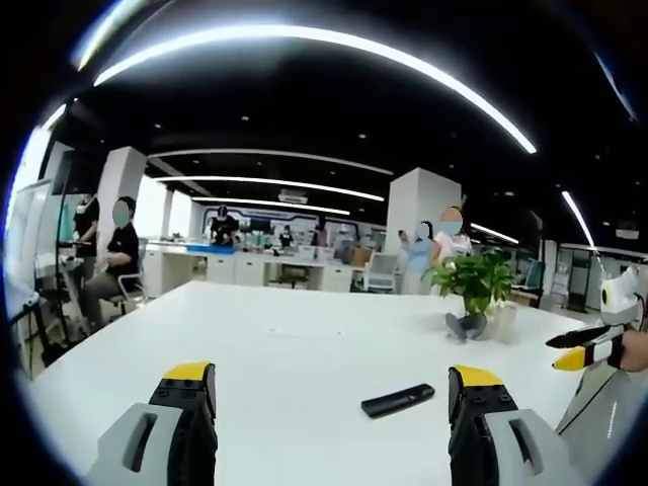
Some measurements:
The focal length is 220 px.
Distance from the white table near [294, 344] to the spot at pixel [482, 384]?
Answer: 0.49 m
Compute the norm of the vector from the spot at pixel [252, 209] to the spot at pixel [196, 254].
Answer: 2.54 m
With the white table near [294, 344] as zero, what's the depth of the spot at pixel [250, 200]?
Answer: 4.08 m
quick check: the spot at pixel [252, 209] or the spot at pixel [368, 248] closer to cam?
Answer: the spot at pixel [368, 248]
